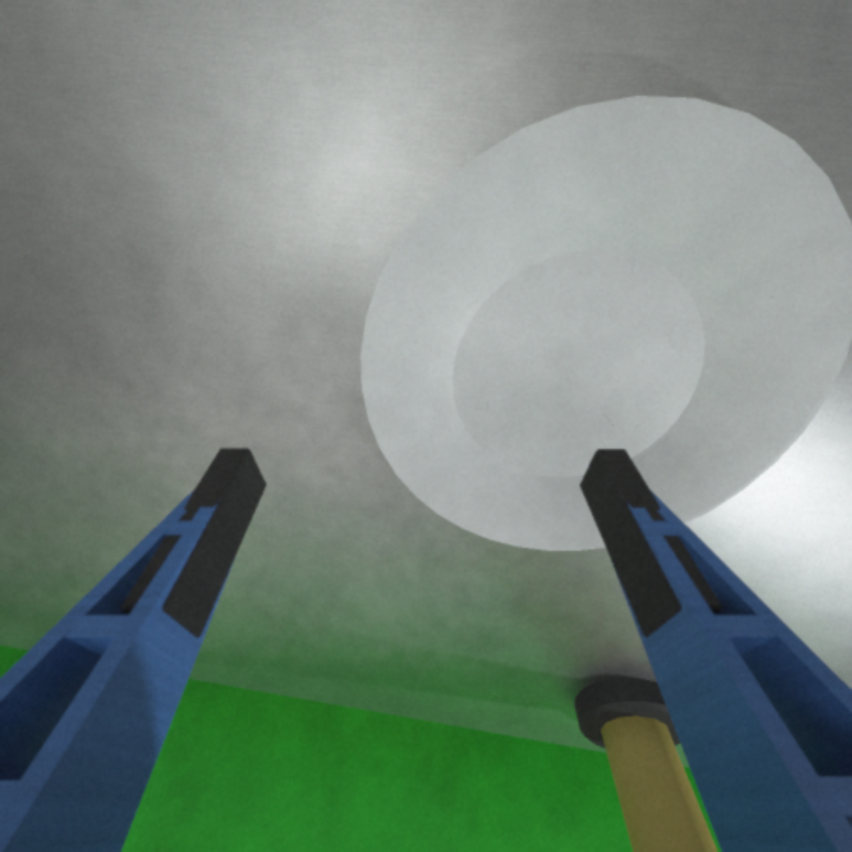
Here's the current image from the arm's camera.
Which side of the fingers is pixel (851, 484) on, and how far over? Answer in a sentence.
Measured left/right from the fingertips, pixel (851, 484) sits 23.5 centimetres right.
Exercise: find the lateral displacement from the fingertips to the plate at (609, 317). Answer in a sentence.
The lateral offset of the plate at (609, 317) from the gripper fingertips is 8.5 centimetres right.
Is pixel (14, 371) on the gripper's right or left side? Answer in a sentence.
In this image, pixel (14, 371) sits on the gripper's left.
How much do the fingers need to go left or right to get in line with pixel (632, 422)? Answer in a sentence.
The left-right offset of pixel (632, 422) with respect to the end effector is 11.0 centimetres right.
